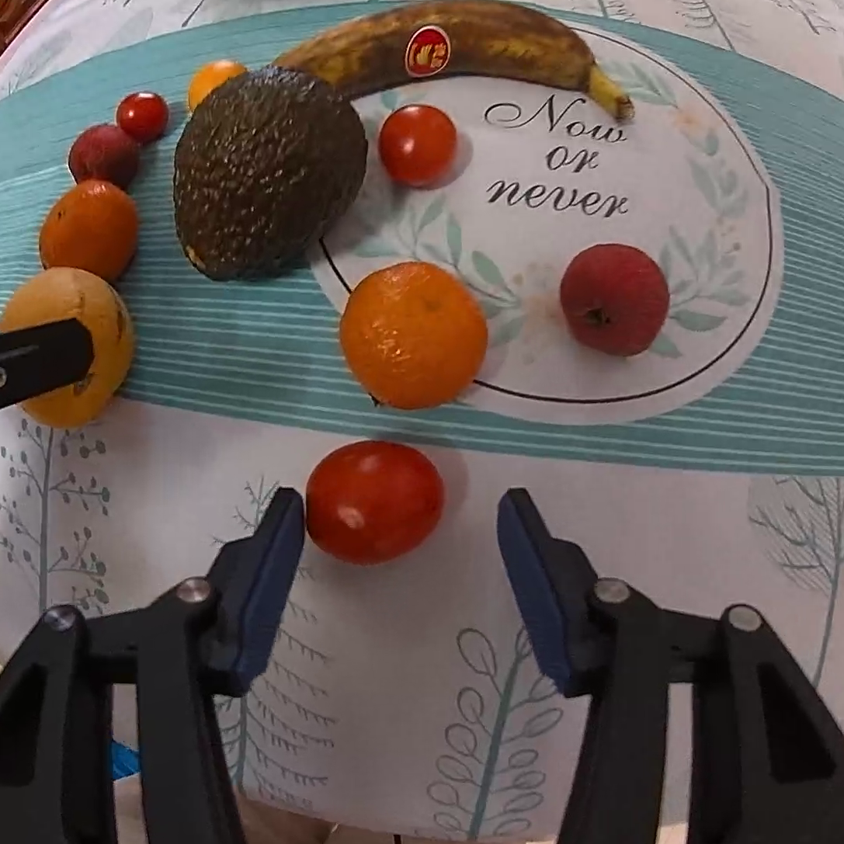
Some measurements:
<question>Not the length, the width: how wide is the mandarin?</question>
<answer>Maybe 3.8 cm.</answer>
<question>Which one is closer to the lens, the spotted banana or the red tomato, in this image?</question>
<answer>The red tomato is the nearer one.</answer>
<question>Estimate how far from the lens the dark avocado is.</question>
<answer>Maybe 11.5 cm.</answer>
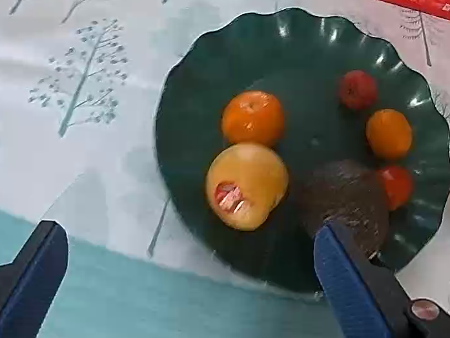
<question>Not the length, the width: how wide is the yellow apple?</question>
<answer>Maybe 5.5 cm.</answer>
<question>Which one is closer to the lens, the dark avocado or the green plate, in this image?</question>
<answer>The dark avocado is the nearer one.</answer>
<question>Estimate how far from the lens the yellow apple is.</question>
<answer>Maybe 23.9 cm.</answer>
